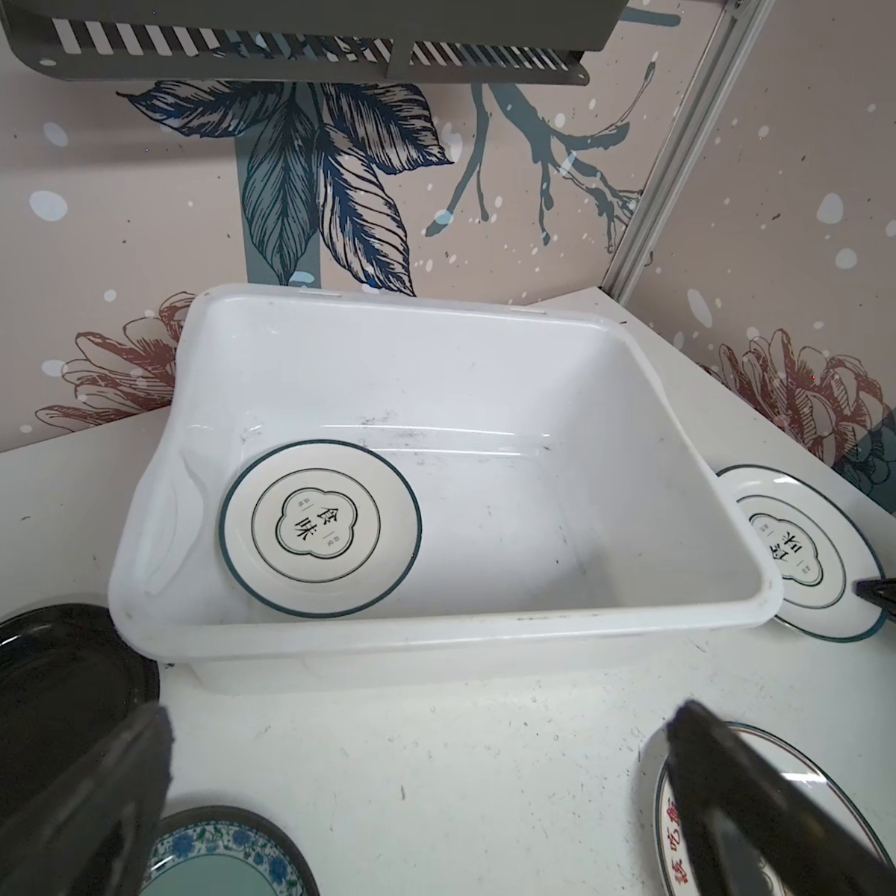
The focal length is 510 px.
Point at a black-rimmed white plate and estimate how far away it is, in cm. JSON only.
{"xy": [821, 552], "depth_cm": 53.1}
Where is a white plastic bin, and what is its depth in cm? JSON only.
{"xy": [588, 539], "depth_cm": 51.6}
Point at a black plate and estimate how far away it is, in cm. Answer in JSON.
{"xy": [45, 682], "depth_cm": 35.1}
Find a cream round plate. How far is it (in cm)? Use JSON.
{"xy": [319, 530], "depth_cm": 46.8}
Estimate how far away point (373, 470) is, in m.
0.507
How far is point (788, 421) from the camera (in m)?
0.754
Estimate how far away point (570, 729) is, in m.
0.398
